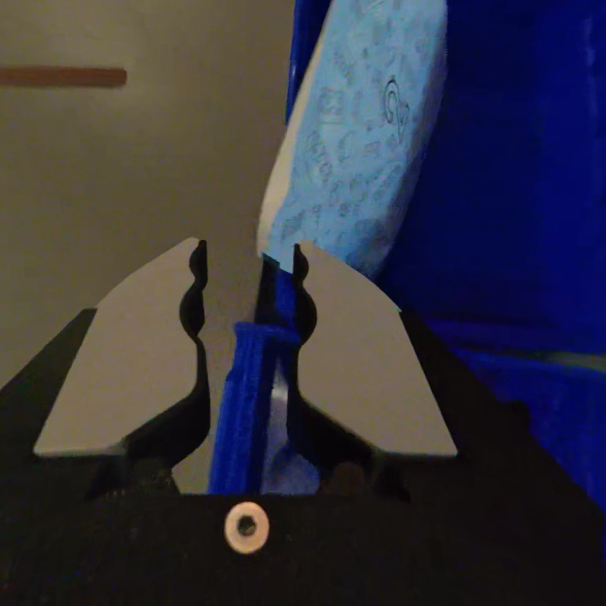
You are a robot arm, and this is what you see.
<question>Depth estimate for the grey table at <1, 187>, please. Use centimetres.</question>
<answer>30.5</answer>
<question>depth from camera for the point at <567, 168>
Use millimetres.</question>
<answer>296</answer>
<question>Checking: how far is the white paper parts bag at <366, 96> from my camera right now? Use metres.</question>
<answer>0.196</answer>
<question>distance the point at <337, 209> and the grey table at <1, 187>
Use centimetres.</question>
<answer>32.1</answer>
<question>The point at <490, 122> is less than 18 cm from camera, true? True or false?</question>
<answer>False.</answer>
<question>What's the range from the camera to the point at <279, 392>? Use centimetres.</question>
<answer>31.8</answer>
